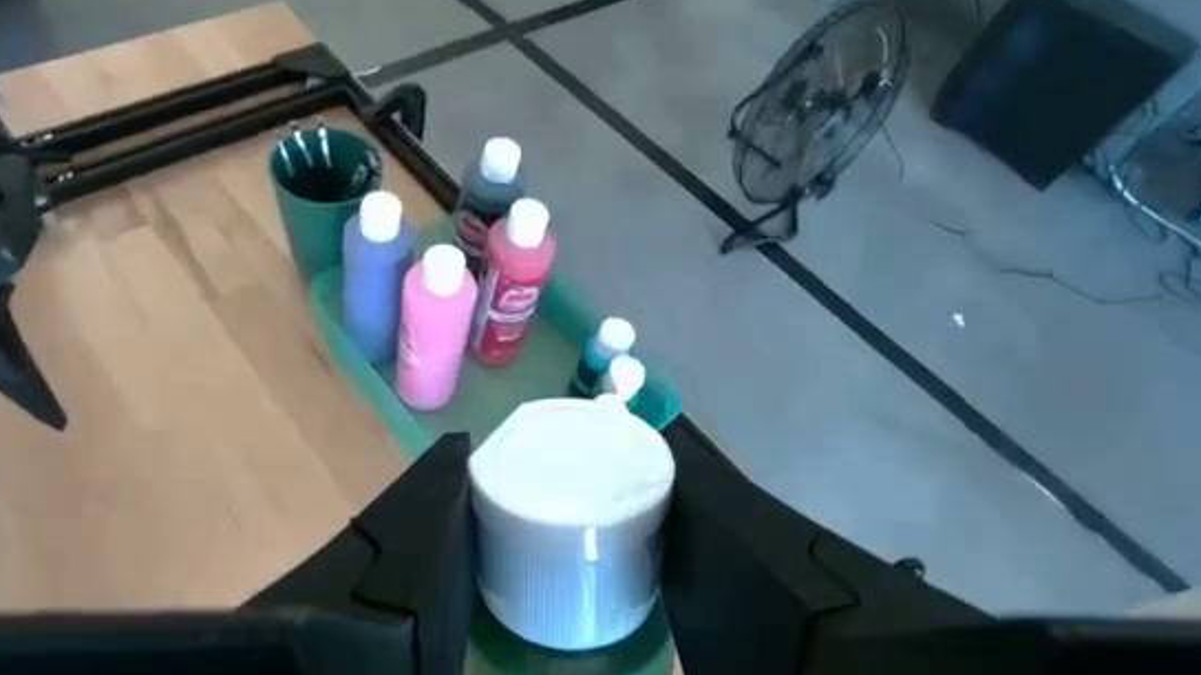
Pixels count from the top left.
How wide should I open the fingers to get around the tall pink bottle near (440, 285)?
It measures about 45mm.
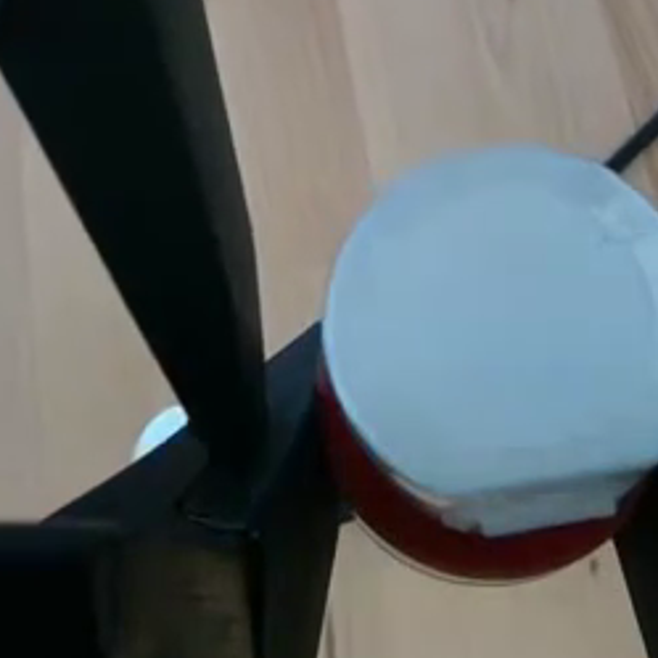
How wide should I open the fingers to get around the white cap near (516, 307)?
It measures about 26mm.
